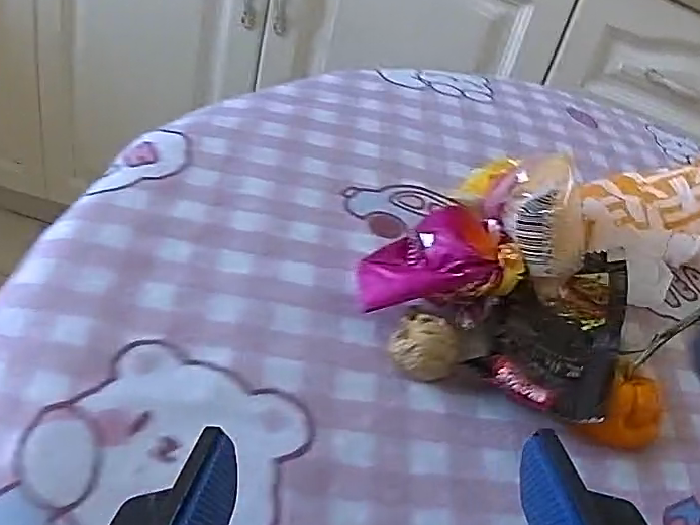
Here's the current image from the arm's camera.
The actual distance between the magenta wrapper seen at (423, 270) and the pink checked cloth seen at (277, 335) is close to 6 cm.
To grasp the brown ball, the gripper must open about 2 cm.
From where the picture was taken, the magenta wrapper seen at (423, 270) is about 22 cm away.
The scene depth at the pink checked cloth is 21 cm.
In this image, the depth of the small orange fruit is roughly 21 cm.
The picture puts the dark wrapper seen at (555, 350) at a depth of 22 cm.
